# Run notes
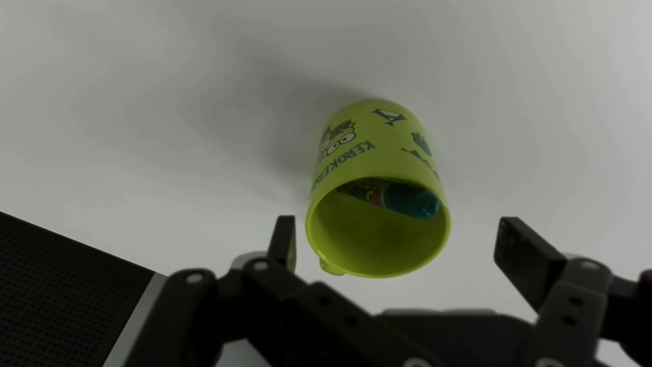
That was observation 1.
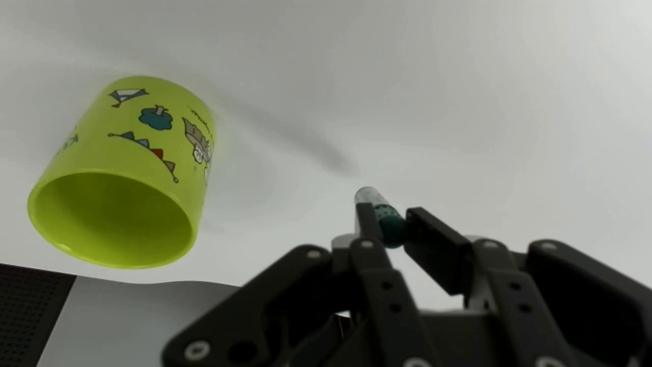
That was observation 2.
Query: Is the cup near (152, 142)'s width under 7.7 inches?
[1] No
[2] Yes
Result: 2
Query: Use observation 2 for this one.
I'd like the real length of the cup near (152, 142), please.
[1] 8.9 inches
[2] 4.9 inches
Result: 2
